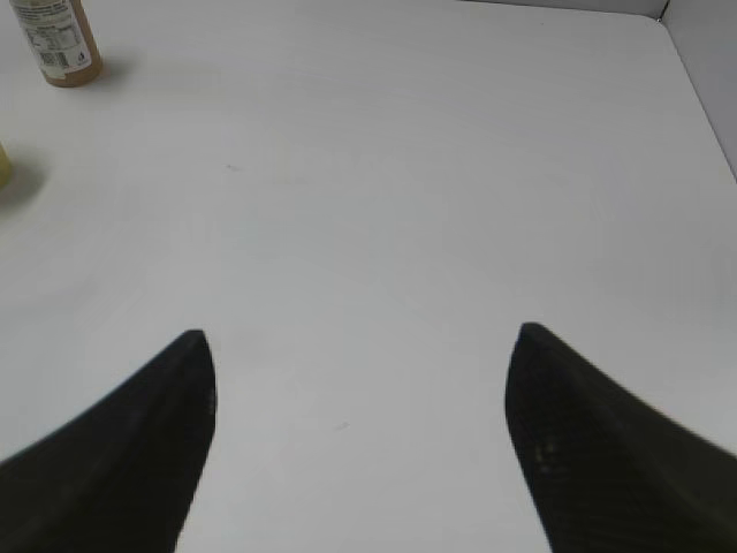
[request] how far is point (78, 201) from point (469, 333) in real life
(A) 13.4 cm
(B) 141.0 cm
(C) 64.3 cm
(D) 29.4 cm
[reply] (D) 29.4 cm
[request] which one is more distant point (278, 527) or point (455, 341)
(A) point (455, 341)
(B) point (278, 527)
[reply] (A) point (455, 341)
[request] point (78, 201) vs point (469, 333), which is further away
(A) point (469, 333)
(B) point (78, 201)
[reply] (B) point (78, 201)
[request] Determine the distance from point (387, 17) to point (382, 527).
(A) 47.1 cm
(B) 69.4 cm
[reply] (A) 47.1 cm
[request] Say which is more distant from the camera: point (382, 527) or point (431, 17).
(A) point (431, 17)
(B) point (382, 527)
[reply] (A) point (431, 17)
